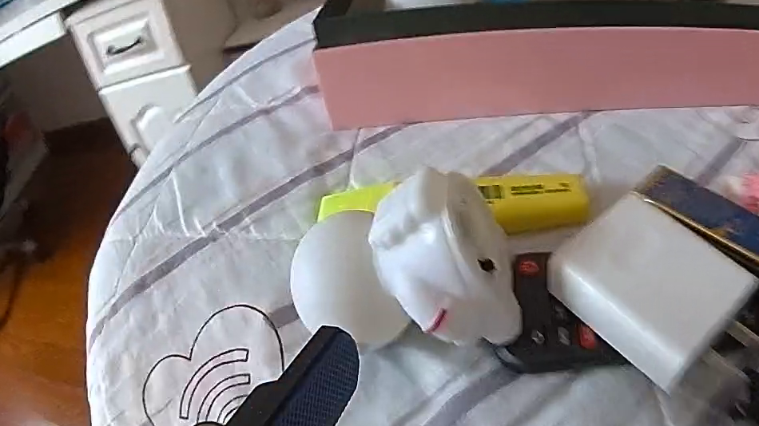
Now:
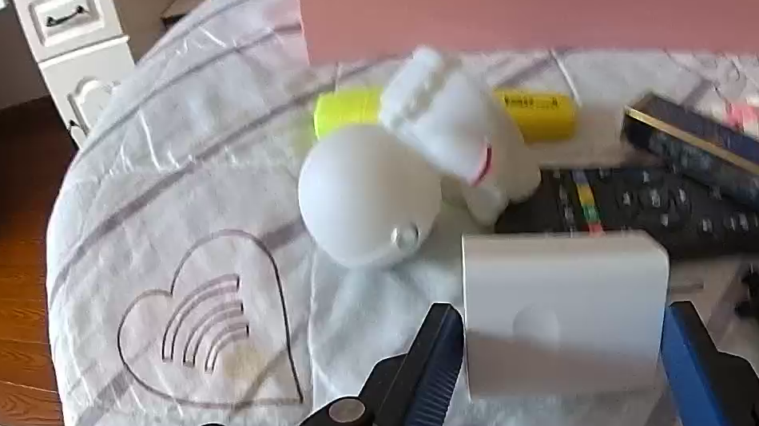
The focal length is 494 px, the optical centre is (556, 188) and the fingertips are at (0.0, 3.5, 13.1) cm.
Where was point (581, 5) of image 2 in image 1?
[604, 66]
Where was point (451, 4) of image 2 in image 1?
[473, 68]
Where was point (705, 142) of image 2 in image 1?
[710, 232]
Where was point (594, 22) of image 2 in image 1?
[621, 81]
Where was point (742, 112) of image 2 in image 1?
out of view
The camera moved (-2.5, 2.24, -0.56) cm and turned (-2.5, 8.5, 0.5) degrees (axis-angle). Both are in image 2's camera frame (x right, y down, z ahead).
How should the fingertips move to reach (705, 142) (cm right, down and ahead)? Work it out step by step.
Same point in image 1: (710, 232)
Lens distortion: small
Corrected for the turn = (710, 232) rotated by (2.5, -8.5, -0.5) degrees = (633, 208)
Parallax in x = 633 - 705 = -72 px
Pixels from centre = 633 - 556 = 77 px
Depth = (focal length × move right - pixels from centre × move ahead) / parallax = (494 × (-2.5) - 77 × (-0.56)) / (-72) = (-1235 - (-43.12)) / (-72) = -1191.88 / (-72) = 16.6 cm
Right of the camera ≈ 5.2 cm
Down from the camera ≈ -1.6 cm
Offset = (right, down, depth) - fingertips = (5.2, -1.6, 16.6) - (0.0, 3.5, 13.1) = (5.2, -5.1, 3.5) cm
Is that point where the fingertips would close? no
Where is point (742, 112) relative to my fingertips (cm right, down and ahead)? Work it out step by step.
Same point in image 1: out of view, so can't triangulate
Depth by eye ≈ 18.9 cm
Right of the camera ≈ 7.5 cm
Down from the camera ≈ -3.1 cm
Offset = (right, down, depth) - fingertips = (7.5, -3.1, 18.9) - (0.0, 3.5, 13.1) = (7.5, -6.6, 5.8) cm
Is that point where the fingertips would close? no
